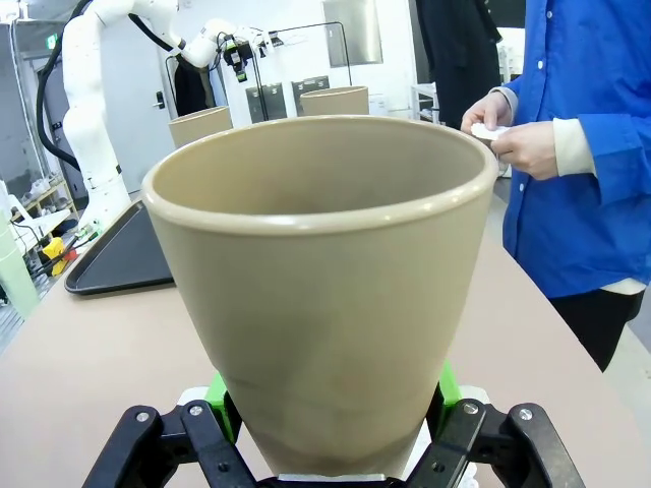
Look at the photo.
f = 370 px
If you measured from the camera, would point 564,373 or point 221,474 be closer?
Answer: Point 221,474
When you look at this picture and think about how far things are from the camera, which would you say is nearer, point 582,166 or point 543,69?
Answer: Point 582,166
What's the depth to point 173,241?
Answer: 2.4 in
the depth at point 218,89?
Answer: 147.1 in
depth of point 488,373
Answer: 9.0 in
